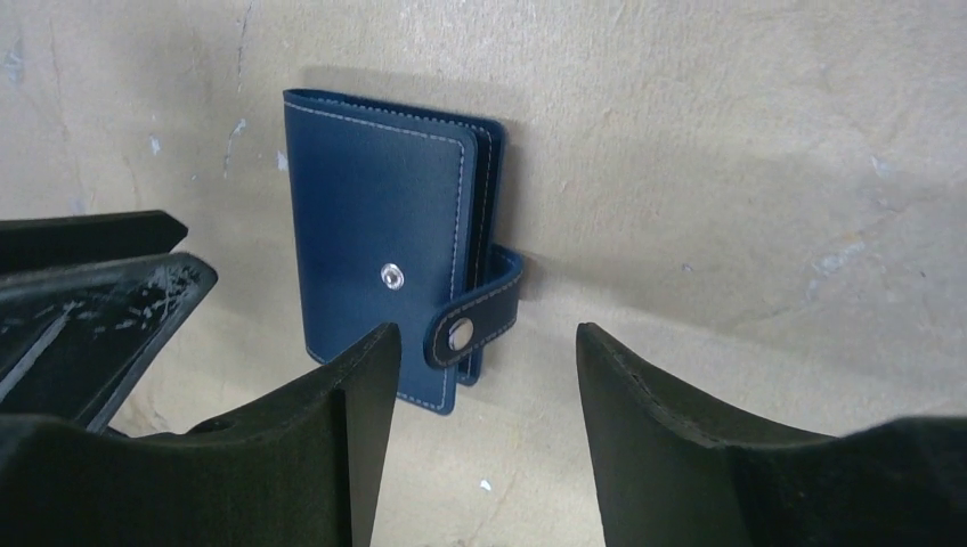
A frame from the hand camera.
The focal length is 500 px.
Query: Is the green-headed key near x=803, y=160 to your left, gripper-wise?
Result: I'd need a view that shows the green-headed key, and this one doesn't.
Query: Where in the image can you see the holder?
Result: x=382, y=228
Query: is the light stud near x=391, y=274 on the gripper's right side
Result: nope
